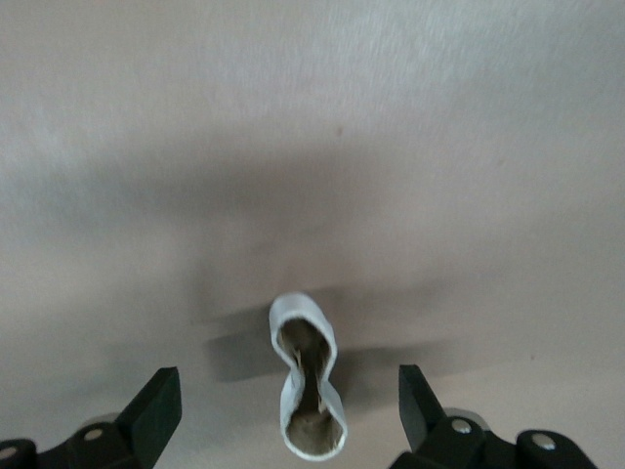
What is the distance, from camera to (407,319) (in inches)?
6.18

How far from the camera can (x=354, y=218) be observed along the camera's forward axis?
144mm

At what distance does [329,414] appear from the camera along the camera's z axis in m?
0.162

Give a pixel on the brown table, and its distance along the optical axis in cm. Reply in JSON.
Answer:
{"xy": [312, 147], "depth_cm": 13.6}

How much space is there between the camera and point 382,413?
6.76 inches

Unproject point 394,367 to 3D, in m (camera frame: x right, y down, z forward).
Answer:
(0.034, 0.058, 0.164)

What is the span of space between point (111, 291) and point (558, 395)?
0.199 meters

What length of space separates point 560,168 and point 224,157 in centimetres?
12.3

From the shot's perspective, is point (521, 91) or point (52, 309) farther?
point (52, 309)

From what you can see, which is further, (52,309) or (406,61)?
(52,309)

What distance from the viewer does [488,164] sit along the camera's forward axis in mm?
138

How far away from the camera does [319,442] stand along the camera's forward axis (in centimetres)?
16.0

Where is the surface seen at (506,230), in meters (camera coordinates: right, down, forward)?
(0.074, -0.002, 0.145)

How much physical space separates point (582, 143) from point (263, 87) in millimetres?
116

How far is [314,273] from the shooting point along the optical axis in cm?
15.1

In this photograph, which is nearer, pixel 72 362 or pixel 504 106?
pixel 504 106

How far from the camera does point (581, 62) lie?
0.128 m

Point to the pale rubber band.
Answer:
(310, 389)

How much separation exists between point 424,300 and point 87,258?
0.136 meters
